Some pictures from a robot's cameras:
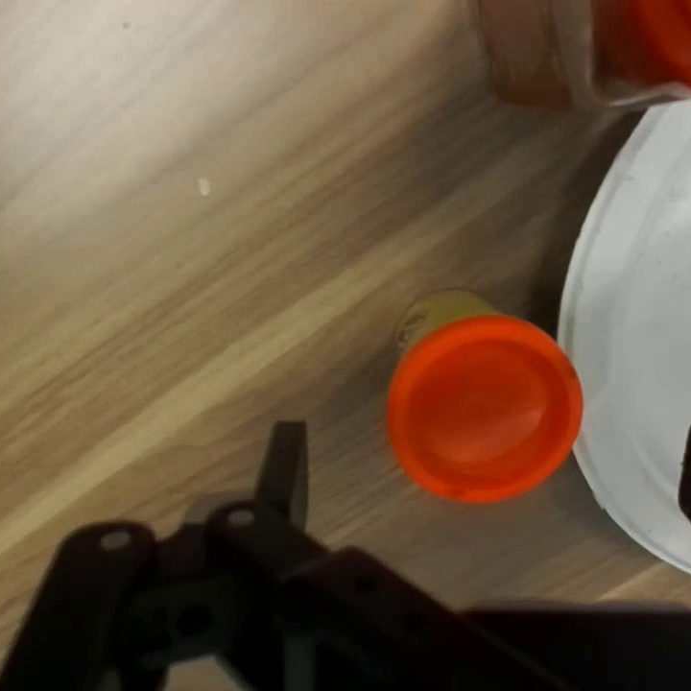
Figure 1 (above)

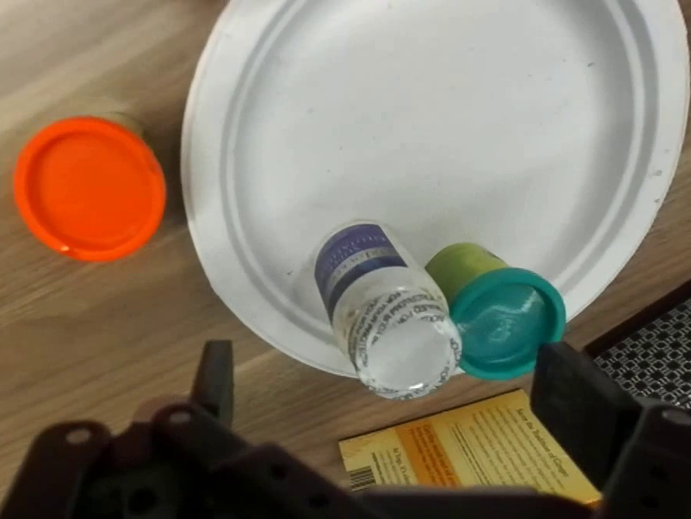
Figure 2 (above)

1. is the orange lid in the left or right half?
left
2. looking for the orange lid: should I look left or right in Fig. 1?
right
